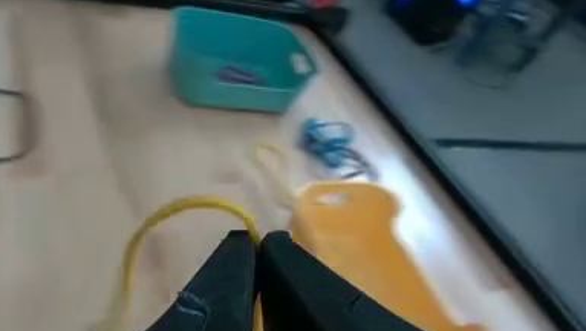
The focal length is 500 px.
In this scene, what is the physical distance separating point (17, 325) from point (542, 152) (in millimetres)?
3044

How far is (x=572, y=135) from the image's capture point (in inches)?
128.53

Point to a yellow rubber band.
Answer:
(143,232)

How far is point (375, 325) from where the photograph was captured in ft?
0.225

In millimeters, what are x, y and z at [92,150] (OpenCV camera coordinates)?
(-169, -12, 400)

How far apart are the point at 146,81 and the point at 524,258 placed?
41.2 centimetres

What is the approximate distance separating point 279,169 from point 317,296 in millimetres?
412

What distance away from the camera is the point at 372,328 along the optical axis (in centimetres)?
6.7

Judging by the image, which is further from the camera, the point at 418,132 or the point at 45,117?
the point at 418,132

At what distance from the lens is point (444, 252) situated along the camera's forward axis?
0.501m

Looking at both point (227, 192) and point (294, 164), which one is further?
point (294, 164)

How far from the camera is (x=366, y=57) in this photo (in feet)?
9.755

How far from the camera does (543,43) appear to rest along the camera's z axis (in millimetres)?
3717

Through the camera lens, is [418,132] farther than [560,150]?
No

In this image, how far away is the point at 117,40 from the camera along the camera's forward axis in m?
0.533

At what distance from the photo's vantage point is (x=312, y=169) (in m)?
0.510

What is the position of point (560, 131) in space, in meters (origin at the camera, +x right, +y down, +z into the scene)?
(1.579, -0.204, 3.246)

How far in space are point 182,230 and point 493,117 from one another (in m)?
2.916
